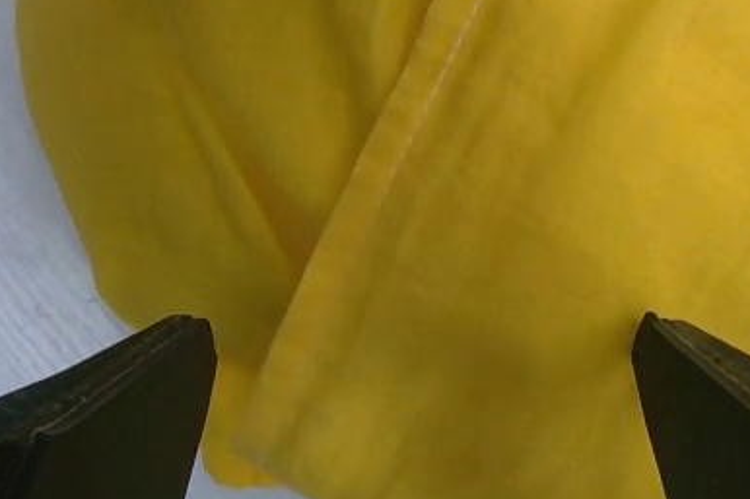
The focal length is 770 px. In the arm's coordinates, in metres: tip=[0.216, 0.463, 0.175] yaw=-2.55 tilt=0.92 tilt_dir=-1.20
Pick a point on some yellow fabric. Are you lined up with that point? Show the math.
Yellow fabric: at (525, 55)
Where the gripper would land if lowered straight down: (400, 317)
Offset right in the image ≈ 0.020 m
Offset up in the image ≈ 0.053 m
Image right, in the arm's axes = (cos(yaw), sin(yaw)) = (cos(-2.55), sin(-2.55)) = (-0.830, -0.558)
Image up, in the arm's axes = (-sin(yaw), cos(yaw)) = (0.558, -0.830)
Move = offset right * image right + offset up * image up = 0.020 * (-0.830, -0.558) + 0.053 * (0.558, -0.830) = (0.013, -0.055) m
Goal = tip + move = (0.216, 0.463) + (0.013, -0.055) = (0.229, 0.408) m
Distance to move = sqrt(0.013^2 + (-0.055)^2) = 0.057 m
Lined up (within 0.02 m)? 0.057 >= 0.02, so no
